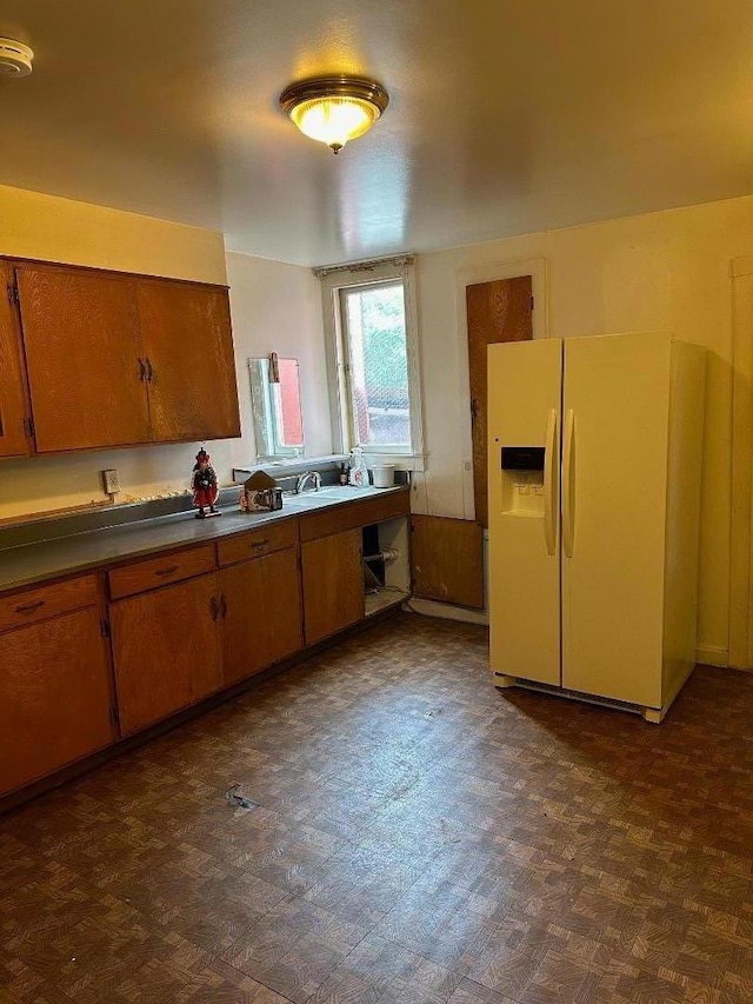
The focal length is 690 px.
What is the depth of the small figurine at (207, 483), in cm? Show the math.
Edge pixels: (201, 448), (208, 516)
Physical size ≈ 36.7 cm
Size in the image = √((208 - 201)² + (516 - 448)²) = 68 px
Distance from the camera = focal length · physical size / size in the image = 690 · 36.7 / 68 = 372.4 cm
